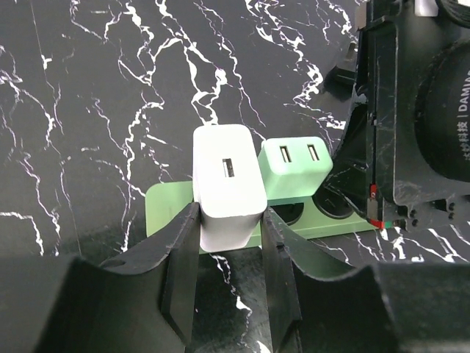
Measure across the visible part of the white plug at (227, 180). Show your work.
Real size ≈ 7.3 cm
Endpoints: (219, 125), (237, 248)
Size in pixels = sqrt((237 - 219)^2 + (248 - 125)^2) = 124 px
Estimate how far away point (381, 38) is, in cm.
10.8
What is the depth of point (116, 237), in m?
0.204
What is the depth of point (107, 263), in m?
0.075
